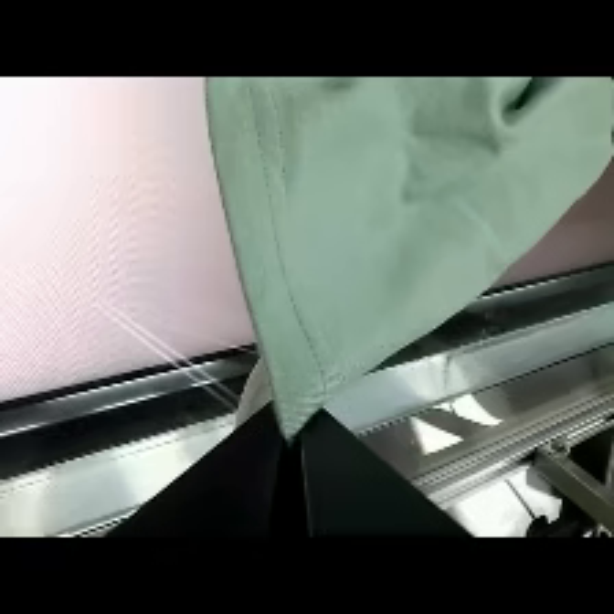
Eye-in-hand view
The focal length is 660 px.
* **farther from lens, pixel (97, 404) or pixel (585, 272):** pixel (585, 272)
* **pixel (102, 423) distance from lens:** 12.2 inches
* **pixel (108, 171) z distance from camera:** 10.8 inches
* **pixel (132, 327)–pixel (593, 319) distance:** 16.0 inches
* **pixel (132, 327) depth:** 12.0 inches
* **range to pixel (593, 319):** 21.5 inches
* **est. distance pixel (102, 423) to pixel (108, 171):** 4.6 inches
